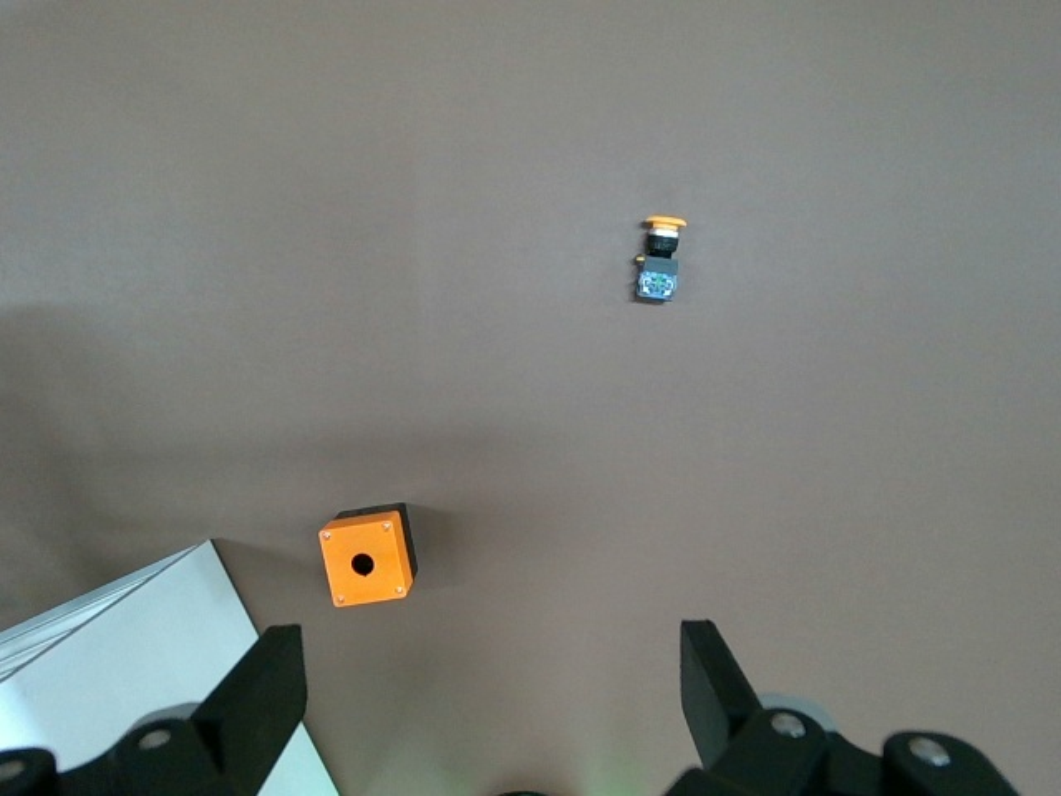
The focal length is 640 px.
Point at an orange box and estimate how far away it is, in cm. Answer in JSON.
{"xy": [367, 546], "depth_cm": 60.8}
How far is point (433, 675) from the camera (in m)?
0.689
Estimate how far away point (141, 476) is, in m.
0.665
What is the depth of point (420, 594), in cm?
67.7
